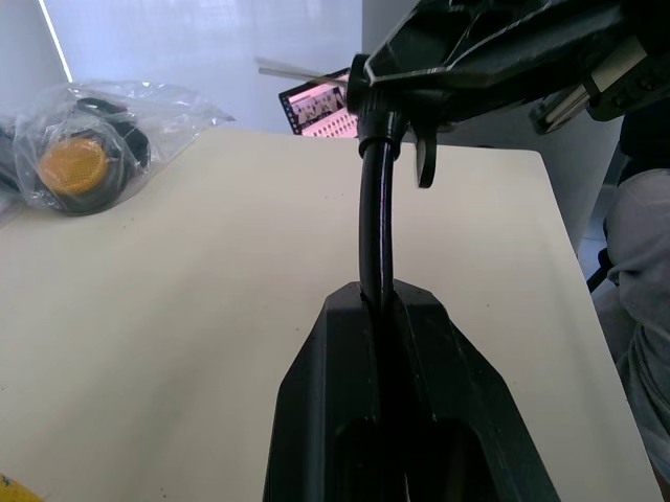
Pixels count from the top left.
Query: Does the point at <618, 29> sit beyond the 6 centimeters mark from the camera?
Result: Yes.
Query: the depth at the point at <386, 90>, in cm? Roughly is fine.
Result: 9 centimeters.
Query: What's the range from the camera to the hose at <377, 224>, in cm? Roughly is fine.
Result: 9 centimeters.
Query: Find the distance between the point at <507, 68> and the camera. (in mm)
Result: 92 millimeters.
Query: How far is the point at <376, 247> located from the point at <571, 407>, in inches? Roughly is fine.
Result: 7 inches.
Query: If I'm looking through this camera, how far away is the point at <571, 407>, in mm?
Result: 214 millimeters.
